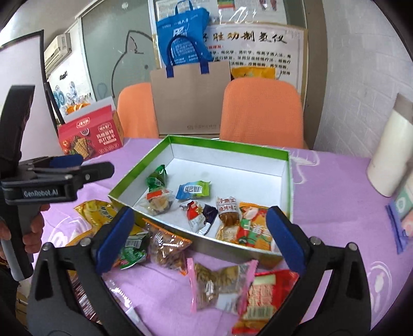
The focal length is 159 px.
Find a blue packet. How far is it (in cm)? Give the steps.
Pixel: (192, 190)
Edge pixels: (177, 193), (209, 187)
Size in pixels = √((209 − 177)² + (193 − 187)²) = 33 px
True size ≈ 6.2 cm
Distance from the camera = focal length × true size ÷ size in pixels = 159 × 6.2 ÷ 33 = 29.9 cm
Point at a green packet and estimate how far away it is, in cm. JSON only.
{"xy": [157, 177], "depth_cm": 31.0}
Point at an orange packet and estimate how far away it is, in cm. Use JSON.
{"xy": [254, 227], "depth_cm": 20.5}
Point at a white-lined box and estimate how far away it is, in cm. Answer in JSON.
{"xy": [274, 151], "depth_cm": 28.7}
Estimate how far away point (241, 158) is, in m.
0.332
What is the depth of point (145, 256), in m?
0.186
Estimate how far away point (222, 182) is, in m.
0.325
